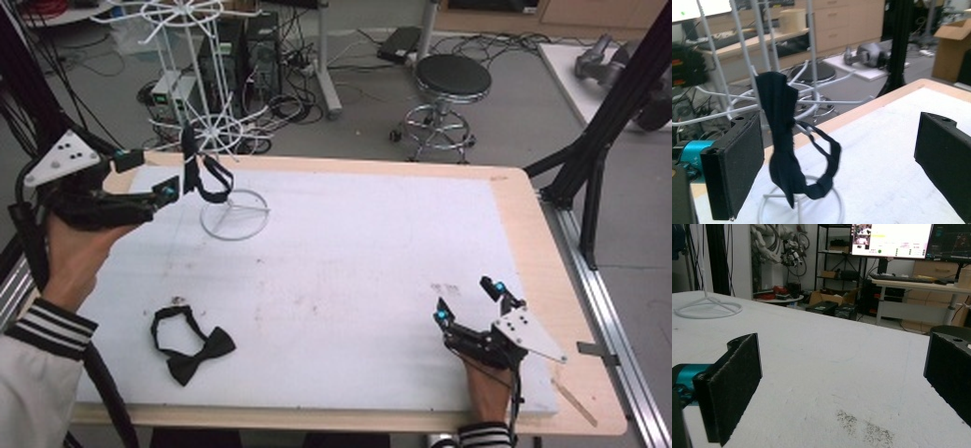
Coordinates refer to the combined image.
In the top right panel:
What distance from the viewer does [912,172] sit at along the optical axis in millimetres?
400

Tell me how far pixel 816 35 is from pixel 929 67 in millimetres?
1465

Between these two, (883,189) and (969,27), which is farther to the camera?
(969,27)

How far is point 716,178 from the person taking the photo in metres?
0.063

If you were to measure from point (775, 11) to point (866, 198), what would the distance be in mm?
1810

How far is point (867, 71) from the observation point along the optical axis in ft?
8.107

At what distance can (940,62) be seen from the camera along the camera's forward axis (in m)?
2.163

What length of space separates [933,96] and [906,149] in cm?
27.8

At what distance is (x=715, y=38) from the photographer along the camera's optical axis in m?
1.476

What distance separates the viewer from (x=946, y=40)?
204.1 cm

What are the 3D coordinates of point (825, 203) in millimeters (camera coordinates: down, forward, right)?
(151, 353, 6)

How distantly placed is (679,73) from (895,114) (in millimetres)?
2510

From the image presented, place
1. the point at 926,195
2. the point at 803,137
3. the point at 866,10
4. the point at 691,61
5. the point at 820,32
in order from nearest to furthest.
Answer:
the point at 926,195 → the point at 803,137 → the point at 691,61 → the point at 820,32 → the point at 866,10

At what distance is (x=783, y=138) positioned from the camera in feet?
0.559

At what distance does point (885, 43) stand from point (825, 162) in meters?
3.336

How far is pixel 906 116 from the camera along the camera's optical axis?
22.02 inches

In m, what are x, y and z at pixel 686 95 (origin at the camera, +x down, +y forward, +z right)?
(-0.111, 1.445, -0.928)

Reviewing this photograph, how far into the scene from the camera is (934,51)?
3.003m

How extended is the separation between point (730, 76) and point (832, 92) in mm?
953

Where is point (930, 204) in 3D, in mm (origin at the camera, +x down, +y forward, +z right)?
(149, 341, 176)

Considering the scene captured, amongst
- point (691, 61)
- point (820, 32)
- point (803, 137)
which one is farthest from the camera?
point (820, 32)

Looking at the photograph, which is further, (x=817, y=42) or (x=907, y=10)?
(x=817, y=42)

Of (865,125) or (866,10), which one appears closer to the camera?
(865,125)
